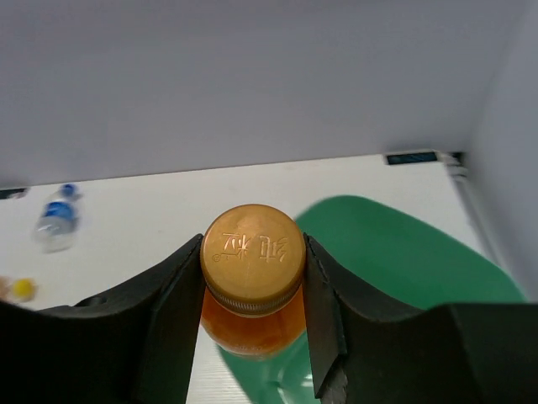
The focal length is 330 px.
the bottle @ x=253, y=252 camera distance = 12 cm
